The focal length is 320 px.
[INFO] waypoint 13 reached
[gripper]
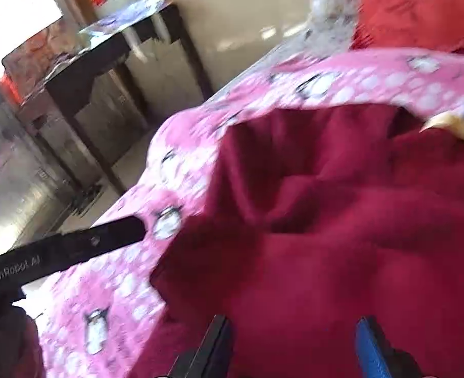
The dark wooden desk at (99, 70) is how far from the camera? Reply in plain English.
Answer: Looks like 134 cm.
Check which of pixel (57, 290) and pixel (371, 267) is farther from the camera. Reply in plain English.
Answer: That would be pixel (57, 290).
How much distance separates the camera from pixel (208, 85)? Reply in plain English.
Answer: Pixel (208, 85) sits about 186 cm away.
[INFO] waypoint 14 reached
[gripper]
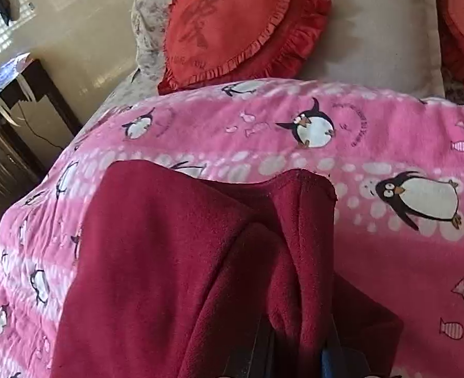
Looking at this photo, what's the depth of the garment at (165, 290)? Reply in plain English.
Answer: Close to 13 cm.
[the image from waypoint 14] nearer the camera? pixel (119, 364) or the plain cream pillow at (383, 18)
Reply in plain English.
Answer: The nearer one is pixel (119, 364).
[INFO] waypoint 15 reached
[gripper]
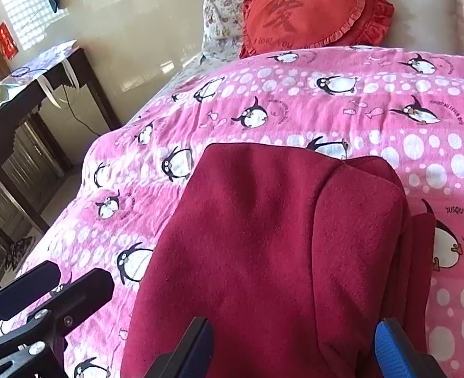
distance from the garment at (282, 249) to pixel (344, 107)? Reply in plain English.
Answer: Estimated: 20 cm.
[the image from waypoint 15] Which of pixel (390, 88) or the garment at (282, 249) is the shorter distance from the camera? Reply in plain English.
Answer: I'd say the garment at (282, 249).
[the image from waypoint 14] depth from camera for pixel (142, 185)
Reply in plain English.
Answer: Around 17 cm.
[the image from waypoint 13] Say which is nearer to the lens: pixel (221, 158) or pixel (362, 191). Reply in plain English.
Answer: The closer one is pixel (362, 191).
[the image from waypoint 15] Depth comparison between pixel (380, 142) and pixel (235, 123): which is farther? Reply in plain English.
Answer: The farther one is pixel (235, 123).
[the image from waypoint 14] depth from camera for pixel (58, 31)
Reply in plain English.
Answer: That's 128 cm.
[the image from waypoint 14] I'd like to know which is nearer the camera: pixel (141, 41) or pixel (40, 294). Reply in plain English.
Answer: Closer: pixel (40, 294)
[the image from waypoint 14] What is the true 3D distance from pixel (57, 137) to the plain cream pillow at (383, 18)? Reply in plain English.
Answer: Best guess: 198 cm.
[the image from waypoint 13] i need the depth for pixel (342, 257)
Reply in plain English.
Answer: Somewhere near 18 cm.
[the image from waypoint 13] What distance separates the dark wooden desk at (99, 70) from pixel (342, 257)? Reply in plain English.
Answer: Around 150 cm.
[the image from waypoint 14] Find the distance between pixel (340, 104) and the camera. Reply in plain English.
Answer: Looks like 25 cm.
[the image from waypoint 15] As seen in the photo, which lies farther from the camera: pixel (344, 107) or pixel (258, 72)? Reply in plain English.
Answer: Pixel (258, 72) is further away.
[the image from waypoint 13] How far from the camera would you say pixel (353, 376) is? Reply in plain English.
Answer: Looks like 13 cm.
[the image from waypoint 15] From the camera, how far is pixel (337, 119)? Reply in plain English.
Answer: Pixel (337, 119) sits about 31 cm away.
